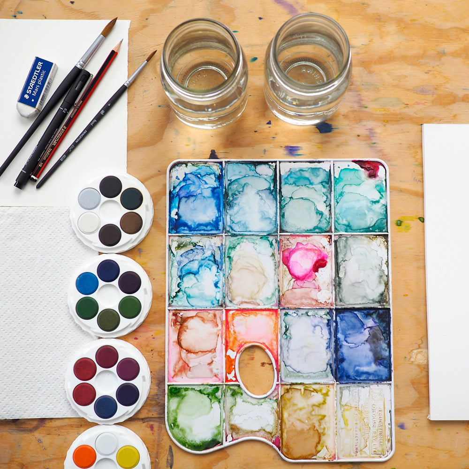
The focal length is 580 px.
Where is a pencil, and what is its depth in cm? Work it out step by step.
Location: (74, 113)
Edges: (32, 179), (122, 39)
Apparent span = sqrt((122 - 32)^2 + (179 - 39)^2) = 166 px
True span: about 17.3 cm
Depth = focal length * true span / apparent span = 580 * 17.3 / 166 = 60.4 cm
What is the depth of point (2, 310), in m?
0.599
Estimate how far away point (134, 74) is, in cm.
60.4
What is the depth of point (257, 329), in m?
0.595
